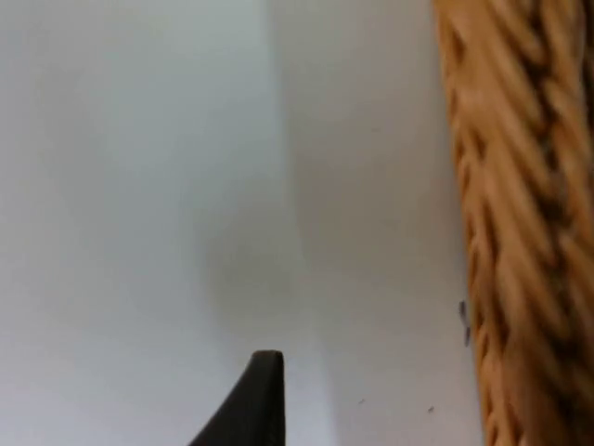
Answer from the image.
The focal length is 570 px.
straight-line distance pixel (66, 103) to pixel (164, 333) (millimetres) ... 62
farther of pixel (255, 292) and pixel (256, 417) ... pixel (255, 292)
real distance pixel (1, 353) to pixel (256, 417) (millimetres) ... 69
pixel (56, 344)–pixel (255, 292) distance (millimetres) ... 51
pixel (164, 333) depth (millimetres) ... 148
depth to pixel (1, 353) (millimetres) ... 141
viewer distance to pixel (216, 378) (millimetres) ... 152
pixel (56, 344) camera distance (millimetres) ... 143
